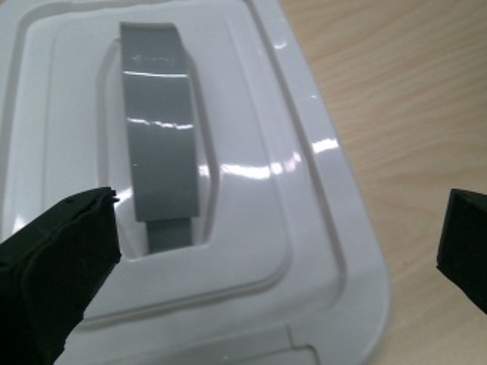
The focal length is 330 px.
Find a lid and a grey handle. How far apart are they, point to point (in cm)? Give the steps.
Lid: pixel (291, 114), depth ≈ 17.0 cm
Grey handle: pixel (160, 143), depth ≈ 12.2 cm
Gap across the image ≈ 5.8 cm
Depth gap = 17.0 − 12.2 = 4.8 cm
Distance = √(gap across the image² + depth gap²) = √(5.8² + 4.8²) = 7.5 cm
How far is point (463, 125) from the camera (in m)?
0.18
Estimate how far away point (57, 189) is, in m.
0.15
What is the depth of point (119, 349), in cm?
12.7
